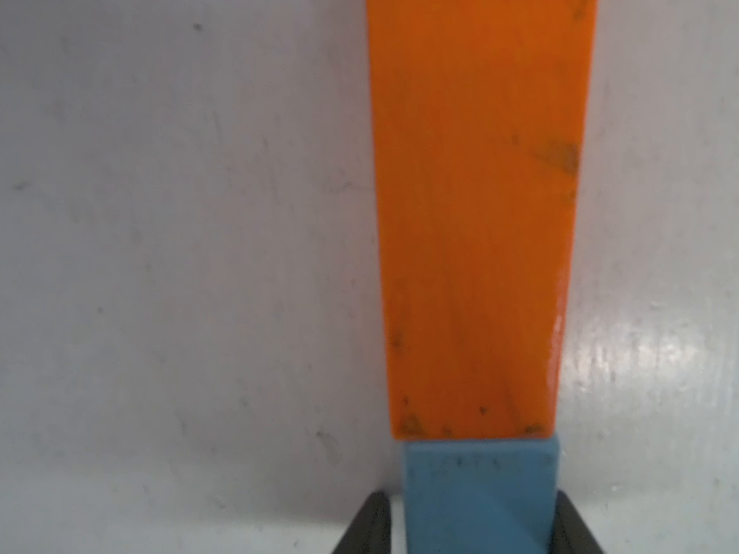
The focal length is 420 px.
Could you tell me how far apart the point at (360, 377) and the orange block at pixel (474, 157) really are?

around 0.05m

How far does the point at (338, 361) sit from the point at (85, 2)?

around 0.07m

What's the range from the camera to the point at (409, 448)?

around 0.07m

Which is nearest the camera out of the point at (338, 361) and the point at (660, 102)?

the point at (660, 102)

